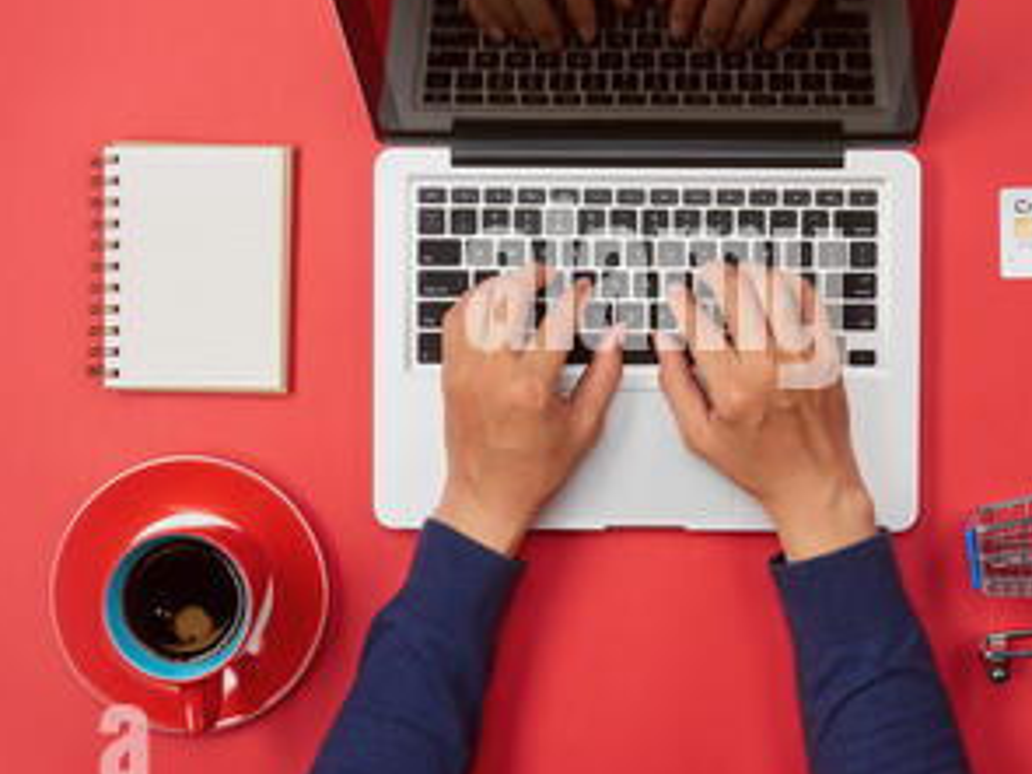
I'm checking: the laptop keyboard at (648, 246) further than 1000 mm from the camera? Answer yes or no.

no

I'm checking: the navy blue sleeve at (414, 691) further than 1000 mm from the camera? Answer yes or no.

no

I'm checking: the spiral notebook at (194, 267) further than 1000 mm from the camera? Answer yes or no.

no

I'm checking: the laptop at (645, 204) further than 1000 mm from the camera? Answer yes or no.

no

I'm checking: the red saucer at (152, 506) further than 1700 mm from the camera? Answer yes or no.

no

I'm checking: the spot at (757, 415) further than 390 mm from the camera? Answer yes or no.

yes

